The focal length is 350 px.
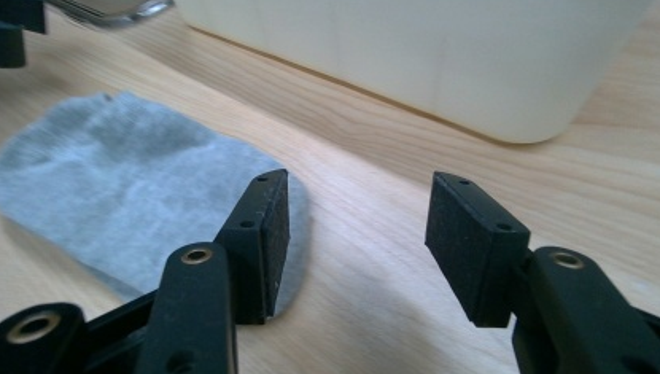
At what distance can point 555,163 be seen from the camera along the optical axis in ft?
0.508

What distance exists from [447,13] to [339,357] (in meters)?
0.131

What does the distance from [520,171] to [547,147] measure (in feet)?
0.071

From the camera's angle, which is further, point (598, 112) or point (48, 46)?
point (48, 46)

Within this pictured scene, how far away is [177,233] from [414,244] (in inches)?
3.72

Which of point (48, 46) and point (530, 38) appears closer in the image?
point (530, 38)

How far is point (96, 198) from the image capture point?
0.151 meters

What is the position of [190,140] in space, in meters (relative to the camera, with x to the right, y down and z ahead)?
(-0.064, -0.021, 0.158)

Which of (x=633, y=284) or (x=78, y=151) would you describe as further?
(x=78, y=151)

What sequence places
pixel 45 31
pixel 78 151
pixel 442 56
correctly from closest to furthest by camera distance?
pixel 442 56, pixel 78 151, pixel 45 31

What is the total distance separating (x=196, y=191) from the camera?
0.146m

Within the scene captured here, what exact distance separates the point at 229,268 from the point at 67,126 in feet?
0.528

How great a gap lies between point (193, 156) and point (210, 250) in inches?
3.87

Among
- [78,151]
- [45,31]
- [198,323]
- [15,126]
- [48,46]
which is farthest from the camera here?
[48,46]

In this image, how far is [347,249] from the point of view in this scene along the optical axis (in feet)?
0.453

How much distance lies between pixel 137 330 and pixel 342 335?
7.3 cm

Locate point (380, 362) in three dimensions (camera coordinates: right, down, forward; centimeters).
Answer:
(1.6, 5.7, 11.2)

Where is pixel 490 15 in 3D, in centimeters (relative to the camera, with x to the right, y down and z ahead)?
(5.7, -6.1, 12.2)

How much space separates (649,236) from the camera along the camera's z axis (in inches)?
5.12

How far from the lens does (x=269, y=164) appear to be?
14.8 centimetres

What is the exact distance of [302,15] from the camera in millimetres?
180

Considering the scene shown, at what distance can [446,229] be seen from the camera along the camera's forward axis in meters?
0.090

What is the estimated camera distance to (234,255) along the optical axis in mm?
72
